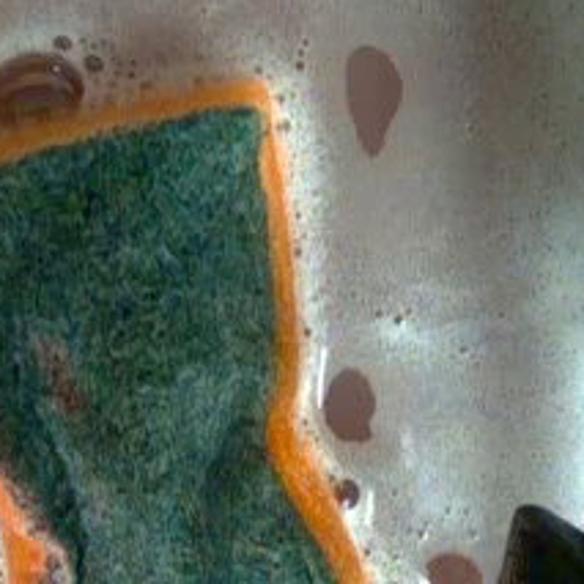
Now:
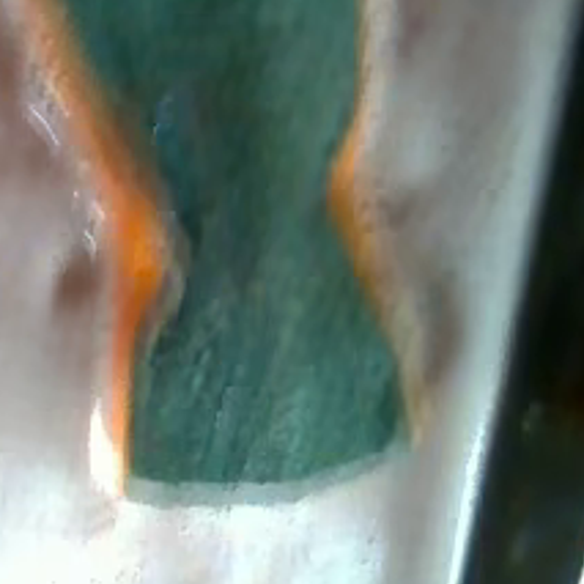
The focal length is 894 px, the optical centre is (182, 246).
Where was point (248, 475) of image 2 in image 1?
out of view
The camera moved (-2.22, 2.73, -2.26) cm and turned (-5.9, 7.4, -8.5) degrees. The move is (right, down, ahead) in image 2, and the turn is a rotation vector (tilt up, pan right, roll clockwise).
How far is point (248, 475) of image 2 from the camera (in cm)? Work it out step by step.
In image 1: out of view, so can't triangulate
Estimated depth ~ 14.8 cm
